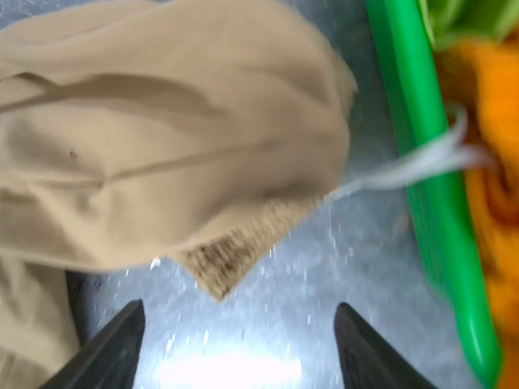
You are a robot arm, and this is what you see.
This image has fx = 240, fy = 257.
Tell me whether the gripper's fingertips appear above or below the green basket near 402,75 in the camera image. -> below
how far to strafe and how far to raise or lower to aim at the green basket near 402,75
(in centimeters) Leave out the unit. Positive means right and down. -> (+9.0, -7.6)
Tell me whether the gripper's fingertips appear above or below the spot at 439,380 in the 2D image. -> above
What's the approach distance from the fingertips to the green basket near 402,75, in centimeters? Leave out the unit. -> 7.6
